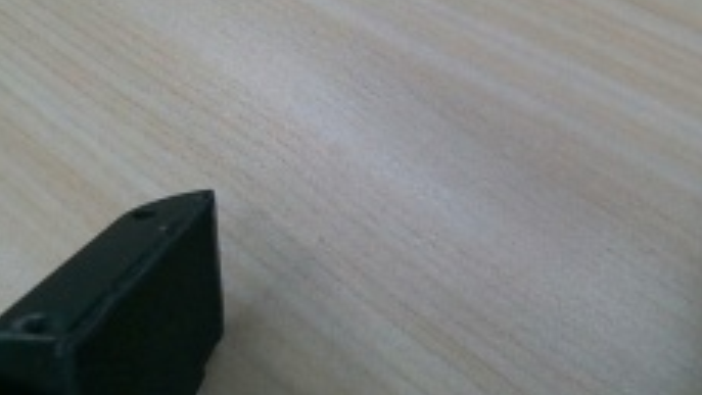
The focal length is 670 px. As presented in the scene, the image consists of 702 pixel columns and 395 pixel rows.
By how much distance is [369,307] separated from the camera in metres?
0.106

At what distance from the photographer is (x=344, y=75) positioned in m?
0.126

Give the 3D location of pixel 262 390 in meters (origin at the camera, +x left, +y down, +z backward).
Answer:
(0.013, 0.029, -0.103)

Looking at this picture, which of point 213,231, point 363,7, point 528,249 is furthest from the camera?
point 363,7

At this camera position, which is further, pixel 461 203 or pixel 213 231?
pixel 461 203

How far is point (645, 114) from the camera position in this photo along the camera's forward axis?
117mm

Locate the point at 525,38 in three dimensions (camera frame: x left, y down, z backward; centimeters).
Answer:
(-3.4, -3.1, -12.7)

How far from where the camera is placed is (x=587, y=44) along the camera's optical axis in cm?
12.5

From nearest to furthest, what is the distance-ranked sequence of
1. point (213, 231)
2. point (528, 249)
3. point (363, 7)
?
point (213, 231), point (528, 249), point (363, 7)

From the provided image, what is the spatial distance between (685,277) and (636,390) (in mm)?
21

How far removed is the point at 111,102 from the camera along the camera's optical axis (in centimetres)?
12.8

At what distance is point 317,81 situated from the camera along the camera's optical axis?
0.126 meters

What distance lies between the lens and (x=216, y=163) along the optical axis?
12.0 cm

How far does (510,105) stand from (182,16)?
67mm

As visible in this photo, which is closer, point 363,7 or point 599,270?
point 599,270

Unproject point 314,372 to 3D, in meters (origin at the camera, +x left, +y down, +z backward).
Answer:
(0.005, 0.026, -0.103)

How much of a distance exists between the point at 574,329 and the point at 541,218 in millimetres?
19

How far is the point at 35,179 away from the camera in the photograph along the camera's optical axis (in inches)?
4.81

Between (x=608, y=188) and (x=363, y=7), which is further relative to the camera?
(x=363, y=7)

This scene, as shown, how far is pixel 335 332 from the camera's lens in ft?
0.345

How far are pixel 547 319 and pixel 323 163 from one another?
4.6 centimetres

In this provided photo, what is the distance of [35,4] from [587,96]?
0.365 ft

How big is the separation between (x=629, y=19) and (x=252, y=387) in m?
0.098
